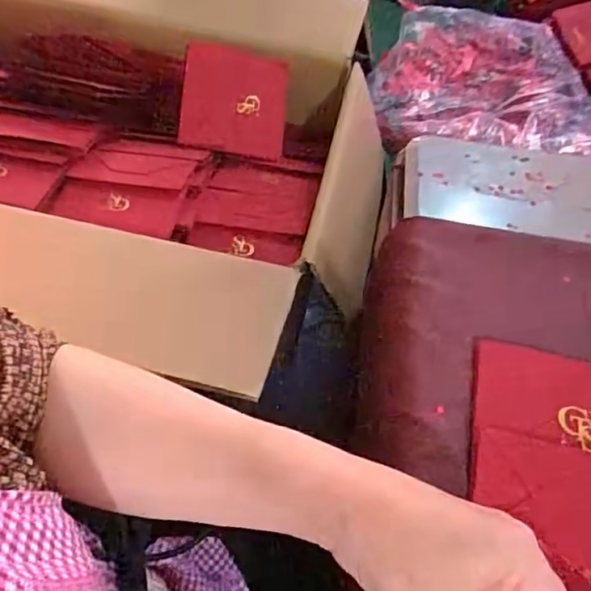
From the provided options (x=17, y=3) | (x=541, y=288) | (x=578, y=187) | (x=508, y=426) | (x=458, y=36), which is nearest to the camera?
(x=508, y=426)

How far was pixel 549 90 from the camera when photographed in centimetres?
88.7

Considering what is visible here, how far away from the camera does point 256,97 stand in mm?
790

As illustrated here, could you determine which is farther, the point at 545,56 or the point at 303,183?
the point at 545,56

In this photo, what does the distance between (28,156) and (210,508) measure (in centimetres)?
54.7

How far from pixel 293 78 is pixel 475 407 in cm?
58.7

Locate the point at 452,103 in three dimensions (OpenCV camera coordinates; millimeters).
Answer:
(246, -301, 917)

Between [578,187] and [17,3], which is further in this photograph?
[17,3]

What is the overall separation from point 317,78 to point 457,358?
1.781 ft

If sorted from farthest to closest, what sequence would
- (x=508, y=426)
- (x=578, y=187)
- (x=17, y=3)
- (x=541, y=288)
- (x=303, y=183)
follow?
(x=17, y=3)
(x=303, y=183)
(x=578, y=187)
(x=541, y=288)
(x=508, y=426)

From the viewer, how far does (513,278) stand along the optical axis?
1.494 ft

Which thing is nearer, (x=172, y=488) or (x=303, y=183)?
(x=172, y=488)

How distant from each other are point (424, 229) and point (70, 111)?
51.6cm

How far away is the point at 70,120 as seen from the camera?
2.428 ft

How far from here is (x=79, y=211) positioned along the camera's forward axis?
666mm

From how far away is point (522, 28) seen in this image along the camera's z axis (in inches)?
35.62

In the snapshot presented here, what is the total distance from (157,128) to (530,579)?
68.8 cm

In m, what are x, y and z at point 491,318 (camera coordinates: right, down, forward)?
(0.146, 0.018, 0.433)

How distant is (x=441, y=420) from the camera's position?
39.2 centimetres

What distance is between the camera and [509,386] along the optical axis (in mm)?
401

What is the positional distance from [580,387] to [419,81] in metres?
0.67

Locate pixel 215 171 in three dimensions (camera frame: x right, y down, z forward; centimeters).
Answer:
(-10.2, -15.7, 74.2)

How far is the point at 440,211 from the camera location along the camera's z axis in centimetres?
50.1
